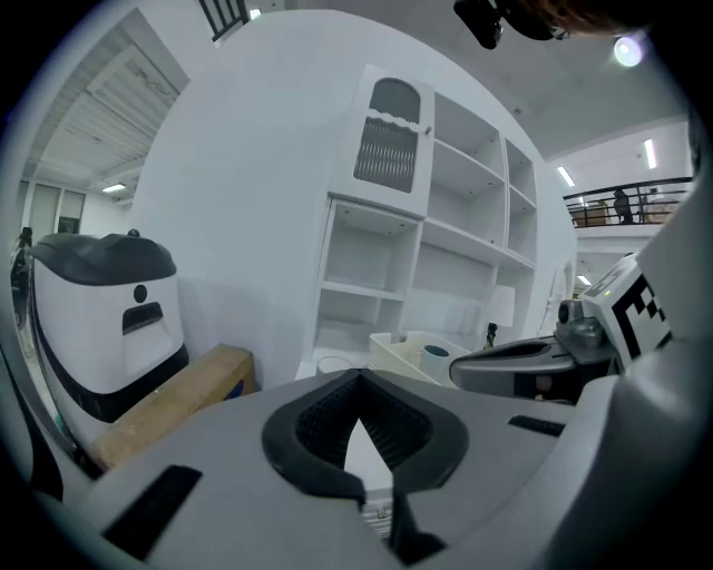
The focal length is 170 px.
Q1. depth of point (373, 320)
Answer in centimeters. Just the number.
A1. 75.7

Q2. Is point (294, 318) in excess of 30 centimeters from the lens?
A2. Yep.

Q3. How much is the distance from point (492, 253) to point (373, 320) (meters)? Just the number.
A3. 0.609

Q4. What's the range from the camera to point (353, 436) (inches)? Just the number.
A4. 10.2

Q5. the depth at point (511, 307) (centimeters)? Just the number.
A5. 59.9

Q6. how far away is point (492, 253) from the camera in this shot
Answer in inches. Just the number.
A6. 23.7

